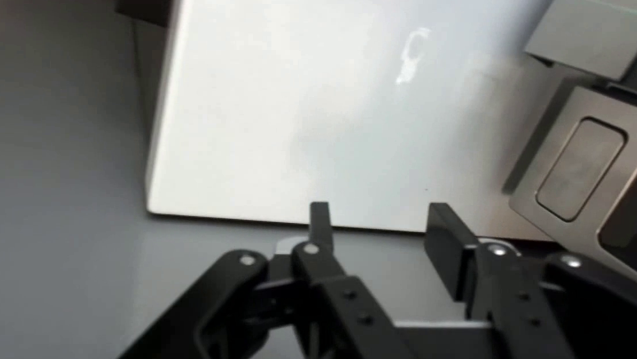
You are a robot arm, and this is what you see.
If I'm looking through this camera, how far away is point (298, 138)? 25.9 centimetres
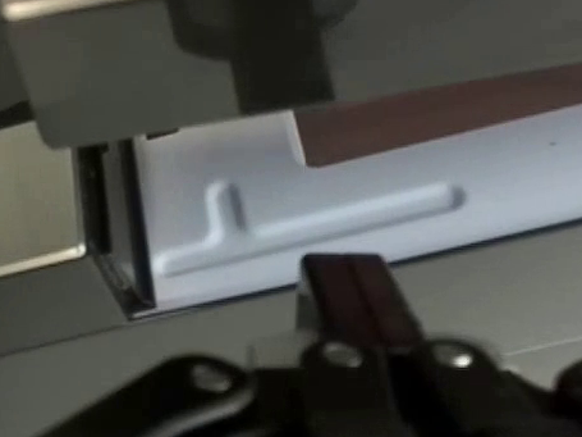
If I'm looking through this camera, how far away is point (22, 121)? 20.6 centimetres
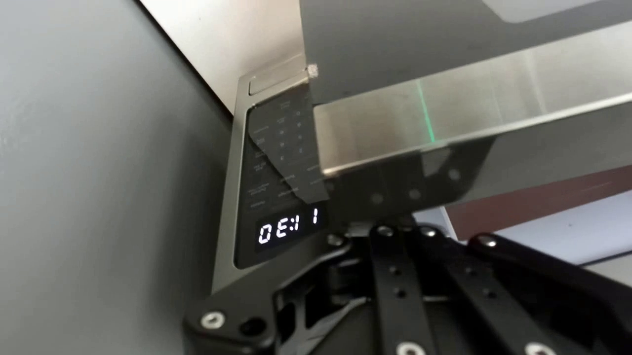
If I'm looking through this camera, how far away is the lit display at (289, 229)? 22.7 centimetres
